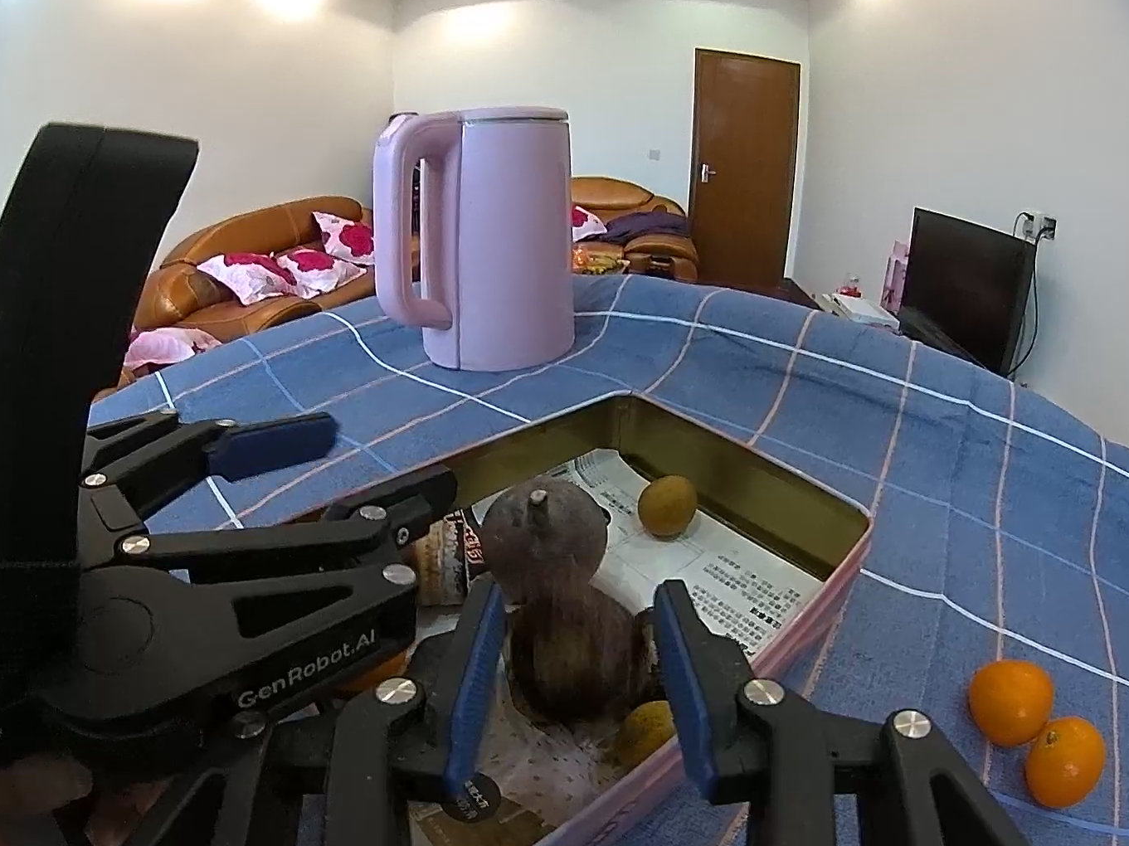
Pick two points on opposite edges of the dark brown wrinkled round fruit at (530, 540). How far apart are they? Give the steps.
Real span ≈ 4.8 cm
Edges: (483, 554), (605, 519)
Apparent span = √((605 − 483)² + (554 − 519)²) = 127 px
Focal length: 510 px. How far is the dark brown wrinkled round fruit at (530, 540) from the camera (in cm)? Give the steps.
Distance from the camera = focal length × real span ÷ apparent span = 510 × 4.8 ÷ 127 = 19.3 cm
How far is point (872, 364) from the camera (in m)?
0.32
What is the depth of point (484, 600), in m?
0.10
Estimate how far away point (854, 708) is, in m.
0.15
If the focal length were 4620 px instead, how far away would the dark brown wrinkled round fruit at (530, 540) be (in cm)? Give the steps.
Distance from the camera = focal length × real span ÷ apparent span = 4620 × 4.8 ÷ 127 = 174.6 cm
